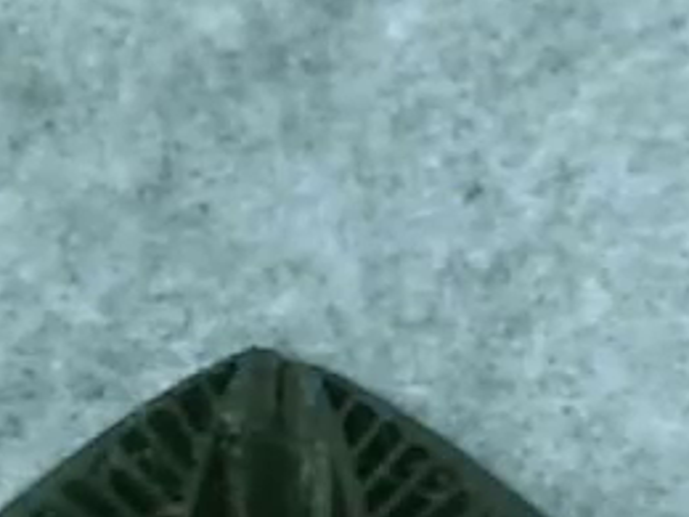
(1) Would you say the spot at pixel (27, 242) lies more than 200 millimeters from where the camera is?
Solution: no
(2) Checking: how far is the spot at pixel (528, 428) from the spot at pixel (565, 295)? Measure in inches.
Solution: Best guess: 0.5 inches.
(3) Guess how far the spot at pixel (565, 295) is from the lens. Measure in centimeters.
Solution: Roughly 11.0 centimeters.
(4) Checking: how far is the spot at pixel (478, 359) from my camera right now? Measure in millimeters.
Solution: Estimated at 113 millimeters.
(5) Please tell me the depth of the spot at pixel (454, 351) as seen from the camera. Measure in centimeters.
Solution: Roughly 11.3 centimeters from the viewpoint.
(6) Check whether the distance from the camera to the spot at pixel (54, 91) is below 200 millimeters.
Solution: yes
